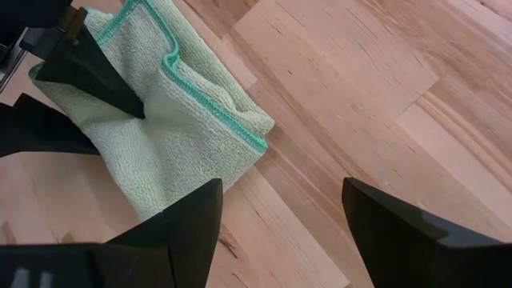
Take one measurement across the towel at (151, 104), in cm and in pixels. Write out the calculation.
Real size ≈ 11.2 cm
Endpoints: (98, 150), (213, 52)
Size in the image = √((213 − 98)² + (150 − 52)²) = 151 px
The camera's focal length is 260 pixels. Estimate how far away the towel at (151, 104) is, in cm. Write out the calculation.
Depth = focal length × real size / size in the image = 260 × 11.2 / 151 = 19.3 cm
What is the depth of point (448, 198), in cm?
15.4
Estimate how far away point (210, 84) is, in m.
0.18
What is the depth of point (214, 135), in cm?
17.4
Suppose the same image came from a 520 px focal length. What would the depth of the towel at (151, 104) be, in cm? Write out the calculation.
Depth = focal length × real size / size in the image = 520 × 11.2 / 151 = 38.6 cm
